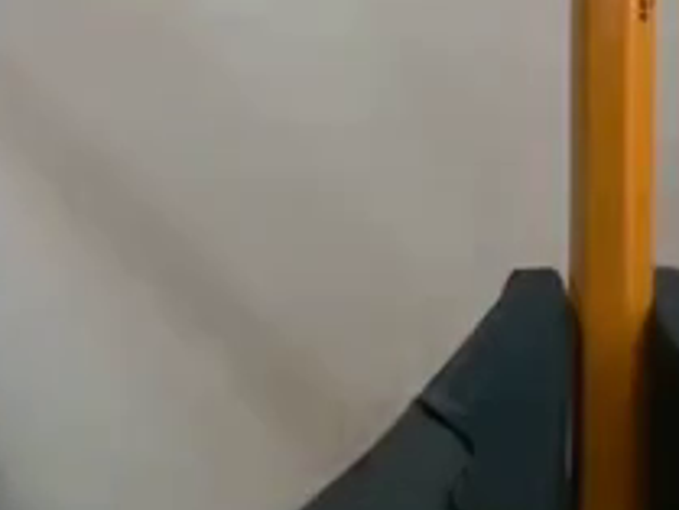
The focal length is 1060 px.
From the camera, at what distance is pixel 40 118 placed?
18.3 centimetres

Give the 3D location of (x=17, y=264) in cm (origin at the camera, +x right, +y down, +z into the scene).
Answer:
(-5.0, 0.1, 18.1)

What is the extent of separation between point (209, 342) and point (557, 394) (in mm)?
105

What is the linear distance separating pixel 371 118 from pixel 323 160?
11 mm

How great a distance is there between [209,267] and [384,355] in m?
0.032

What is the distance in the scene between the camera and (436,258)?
0.171 m

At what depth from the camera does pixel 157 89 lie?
18.1 centimetres

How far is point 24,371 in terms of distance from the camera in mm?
178

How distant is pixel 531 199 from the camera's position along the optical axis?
0.559ft

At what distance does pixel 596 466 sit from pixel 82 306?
107 millimetres

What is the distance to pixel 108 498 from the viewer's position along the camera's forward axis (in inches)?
6.85

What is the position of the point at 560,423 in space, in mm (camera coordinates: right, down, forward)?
(15, 11, 72)

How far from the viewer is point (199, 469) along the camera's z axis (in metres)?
0.172

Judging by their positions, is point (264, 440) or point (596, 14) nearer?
point (596, 14)

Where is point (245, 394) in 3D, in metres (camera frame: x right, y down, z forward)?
(-0.014, 0.021, 0.173)

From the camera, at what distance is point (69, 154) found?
0.182m

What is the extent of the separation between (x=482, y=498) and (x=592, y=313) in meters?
0.037

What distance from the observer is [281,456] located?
0.560 feet

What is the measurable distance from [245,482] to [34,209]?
5.6 cm
